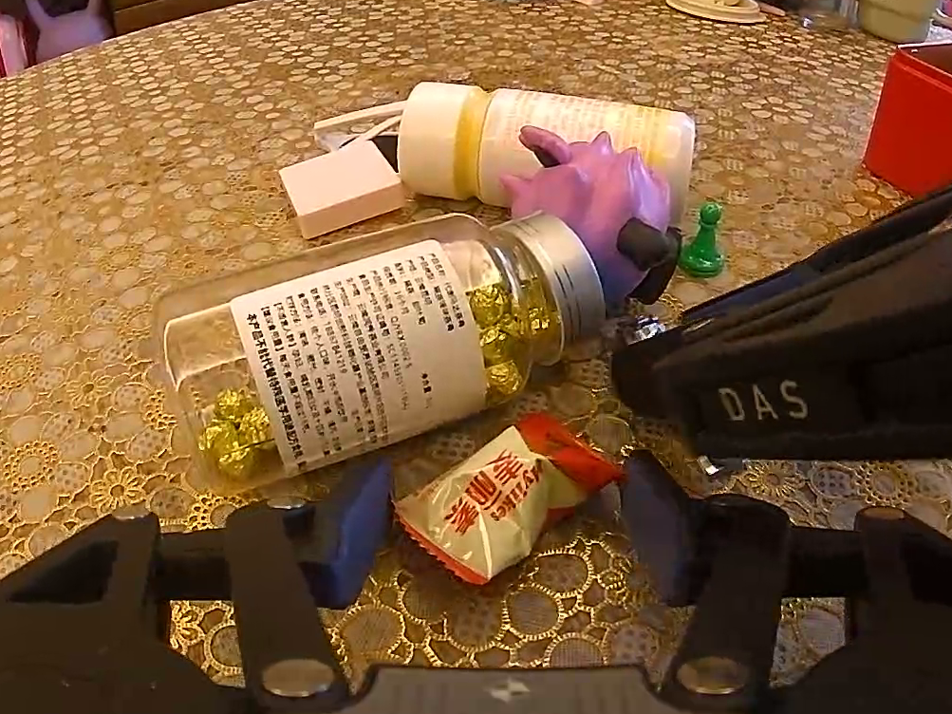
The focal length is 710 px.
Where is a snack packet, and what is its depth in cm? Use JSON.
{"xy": [479, 516], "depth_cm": 14.8}
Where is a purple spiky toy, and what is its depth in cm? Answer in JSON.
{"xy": [611, 197], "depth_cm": 19.7}
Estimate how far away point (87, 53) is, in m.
0.469
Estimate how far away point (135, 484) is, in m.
0.166
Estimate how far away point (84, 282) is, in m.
0.236
